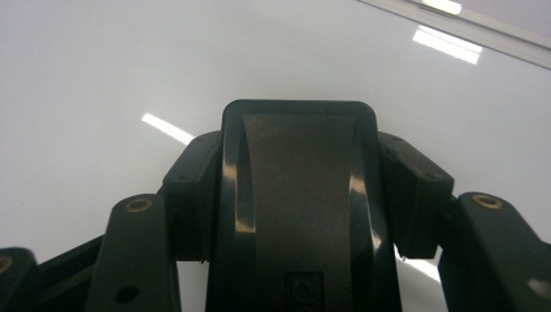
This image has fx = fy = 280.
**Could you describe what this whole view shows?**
Black mechanical parts, some with brass-coloured rings, stand in front of a smooth, glossy white surface. Bright streaks of light reflect off the surface, and a pale strip or edge crosses the upper right corner.

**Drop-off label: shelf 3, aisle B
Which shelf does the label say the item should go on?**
The label says it should go on shelf 3.

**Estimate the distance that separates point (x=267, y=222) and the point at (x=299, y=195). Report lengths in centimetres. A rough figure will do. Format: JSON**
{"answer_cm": 1}

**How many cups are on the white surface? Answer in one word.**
Zero

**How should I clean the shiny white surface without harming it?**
Wipe it gently with a soft, clean cloth so you don't scratch its glossy finish.

